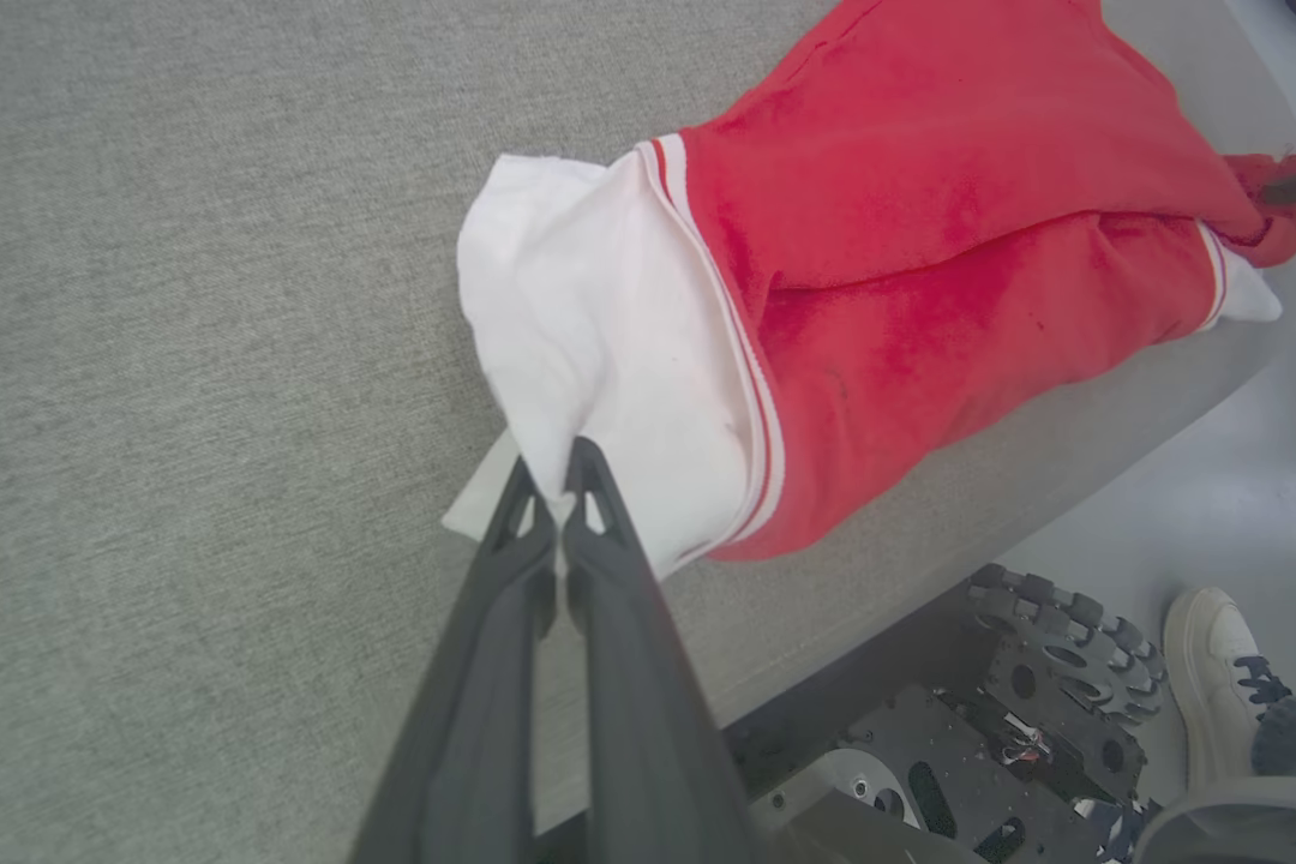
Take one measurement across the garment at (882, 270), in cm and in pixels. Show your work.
Physical span ≈ 15.9 cm
Edge pixels: (784, 57), (959, 439)
Span in pixels = √((959 - 784)² + (439 - 57)²) = 420 px
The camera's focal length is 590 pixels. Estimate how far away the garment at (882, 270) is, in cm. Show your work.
Distance = focal length · physical span / span in pixels = 590 · 15.9 / 420 = 22.3 cm
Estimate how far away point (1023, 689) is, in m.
0.447
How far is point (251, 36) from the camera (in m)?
0.178
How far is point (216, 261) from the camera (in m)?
0.161
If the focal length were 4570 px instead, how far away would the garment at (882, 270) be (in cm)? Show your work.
Distance = focal length · physical span / span in pixels = 4570 · 15.9 / 420 = 173.0 cm
